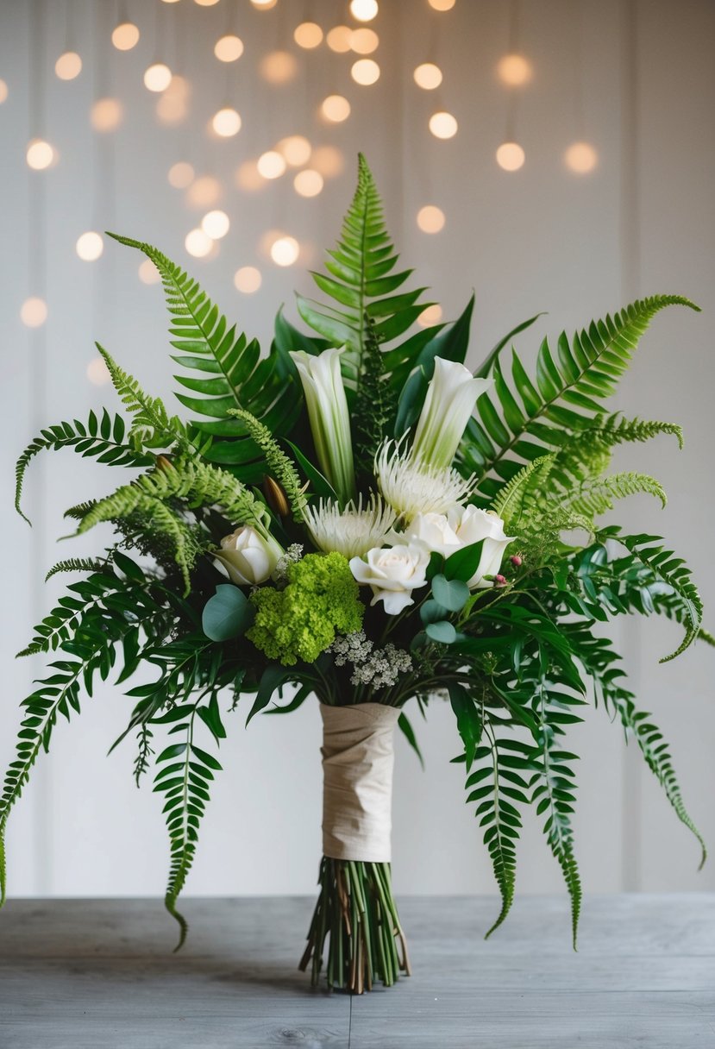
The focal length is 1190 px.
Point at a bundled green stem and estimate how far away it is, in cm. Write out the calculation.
Location: (355, 927)
Opposite edges: (351, 860), (360, 994)
Apparent span = sqrt((360 - 351)^2 + (994 - 860)^2) = 134 px
Real span ≈ 10.7 cm
Distance from the camera = focal length * real span / apparent span = 1190 * 10.7 / 134 = 95.0 cm
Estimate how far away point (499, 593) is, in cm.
90.9
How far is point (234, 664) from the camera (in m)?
0.915
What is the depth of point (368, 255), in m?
0.987
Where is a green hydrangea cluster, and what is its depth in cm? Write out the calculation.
Location: (306, 610)
Opposite edges: (260, 650), (350, 572)
Apparent span = sqrt((350 - 260)^2 + (650 - 572)^2) = 119 px
Real span ≈ 8.6 cm
Distance from the camera = focal length * real span / apparent span = 1190 * 8.6 / 119 = 86.0 cm
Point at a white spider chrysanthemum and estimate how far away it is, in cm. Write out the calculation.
Location: (417, 484)
Opposite edges: (375, 467), (462, 500)
Apparent span = sqrt((462 - 375)^2 + (500 - 467)^2) = 93 px
Real span ≈ 7.0 cm
Distance from the camera = focal length * real span / apparent span = 1190 * 7.0 / 93 = 89.6 cm
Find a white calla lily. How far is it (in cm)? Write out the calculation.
Location: (329, 417)
Opposite edges: (316, 354), (345, 504)
Apparent span = sqrt((345 - 316)^2 + (504 - 354)^2) = 153 px
Real span ≈ 11.9 cm
Distance from the camera = focal length * real span / apparent span = 1190 * 11.9 / 153 = 92.6 cm
